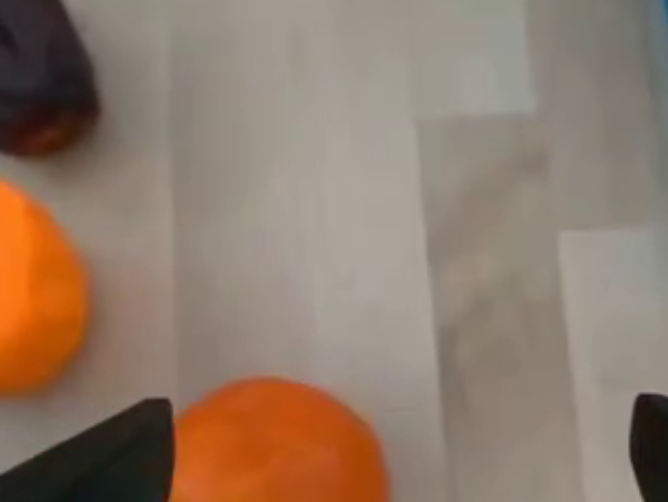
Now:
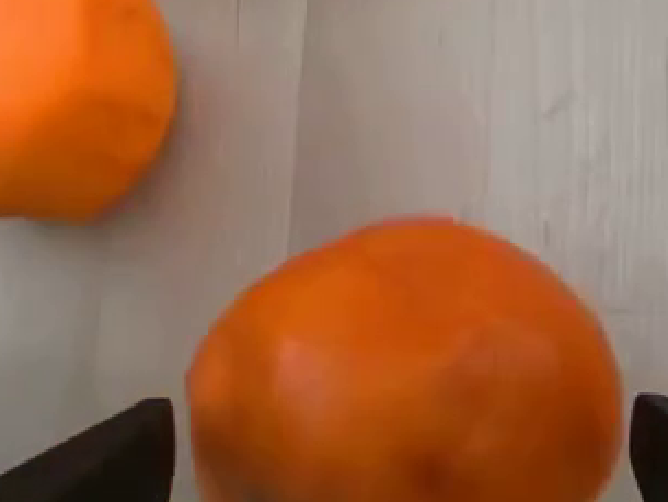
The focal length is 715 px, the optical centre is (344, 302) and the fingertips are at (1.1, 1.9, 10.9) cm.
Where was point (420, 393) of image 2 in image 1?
[257, 492]
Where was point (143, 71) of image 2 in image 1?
[65, 295]
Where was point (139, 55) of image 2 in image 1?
[62, 287]
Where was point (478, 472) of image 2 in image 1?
out of view
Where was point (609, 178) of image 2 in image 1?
[386, 323]
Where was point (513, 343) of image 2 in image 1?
[312, 456]
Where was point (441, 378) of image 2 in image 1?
[268, 482]
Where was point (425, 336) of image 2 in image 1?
[259, 458]
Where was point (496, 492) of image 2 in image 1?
out of view
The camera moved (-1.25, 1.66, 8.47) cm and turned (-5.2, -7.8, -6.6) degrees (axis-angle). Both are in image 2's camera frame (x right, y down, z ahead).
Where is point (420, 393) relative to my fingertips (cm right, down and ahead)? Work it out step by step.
Same point in image 1: (257, 492)
Lens distortion: small
With the camera's turn undone = (257, 492) rotated by (5.2, 7.8, 6.6) degrees = (338, 417)
Shift in x = 338 − 420 = -82 px
Pixels from centre = 338 − 344 = -6 px
Depth = (focal length × move right − pixels from centre × move ahead) ÷ shift = (715 × (-1.25) − (-6) × 8.47) ÷ (-82) = (-893.75 − (-50.82)) ÷ (-82) = -842.93 ÷ (-82) = 10.3 cm
Right of the camera = (x − centre x) × depth ÷ focal length = (420 − 344) × 10.3 ÷ 715 = 1.1 cm
Down from the camera = (y − centre y) × depth ÷ focal length = (393 − 302) × 10.3 ÷ 715 = 1.3 cm
Offset = (right, down, depth) − fingertips = (1.1, 1.3, 10.3) − (1.1, 1.9, 10.9) = (0.0, -0.6, -0.6) cm
Between the fingers? yes
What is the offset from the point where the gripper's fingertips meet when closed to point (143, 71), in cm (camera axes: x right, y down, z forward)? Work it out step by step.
Same point in image 1: (65, 295)
Lens distortion: small
With the camera's turn undone = (65, 295) rotated by (5.2, 7.8, 6.6) degrees = (177, 206)
Shift in y = 206 − 71 = 135 px
Pixels from centre = 206 − 302 = -96 px
Depth = (focal length × move down − pixels from centre × move ahead) ÷ shift = (715 × 1.66 − (-96) × 8.47) ÷ 135 = (1186.9 − (-813.12)) ÷ 135 = 2000.02 ÷ 135 = 14.8 cm
Right of the camera = (x − centre x) × depth ÷ focal length = (143 − 344) × 14.8 ÷ 715 = -4.2 cm
Down from the camera = (y − centre y) × depth ÷ focal length = (71 − 302) × 14.8 ÷ 715 = -4.8 cm
Offset = (right, down, depth) − fingertips = (-4.2, -4.8, 14.8) − (1.1, 1.9, 10.9) = (-5.3, -6.7, 3.9) cm
Between the fingers? no
